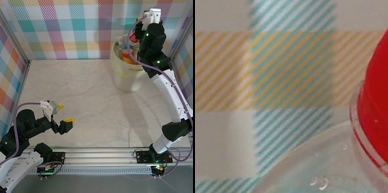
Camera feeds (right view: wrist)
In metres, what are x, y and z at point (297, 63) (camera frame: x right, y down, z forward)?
(0.007, -0.035, 0.406)

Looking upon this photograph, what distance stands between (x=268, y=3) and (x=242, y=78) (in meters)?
0.084

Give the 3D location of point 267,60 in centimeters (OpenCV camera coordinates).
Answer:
(-2.4, -3.8, 40.3)

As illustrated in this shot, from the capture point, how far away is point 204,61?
40.1cm

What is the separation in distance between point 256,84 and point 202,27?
7.9cm

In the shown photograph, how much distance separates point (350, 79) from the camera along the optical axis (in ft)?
1.362

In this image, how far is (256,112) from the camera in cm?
42.6

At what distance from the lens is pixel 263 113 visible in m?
0.427

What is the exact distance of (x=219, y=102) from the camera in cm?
42.0

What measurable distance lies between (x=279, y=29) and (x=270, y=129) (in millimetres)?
115

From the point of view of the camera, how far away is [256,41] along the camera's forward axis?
1.296 feet

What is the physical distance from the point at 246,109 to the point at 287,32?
9.8 centimetres

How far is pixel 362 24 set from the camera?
0.392 m

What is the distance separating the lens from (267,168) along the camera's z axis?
45.5 cm

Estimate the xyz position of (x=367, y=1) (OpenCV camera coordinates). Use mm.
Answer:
(78, -99, 382)

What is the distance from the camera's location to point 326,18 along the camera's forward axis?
0.388m

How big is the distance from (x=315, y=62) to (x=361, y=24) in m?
0.064
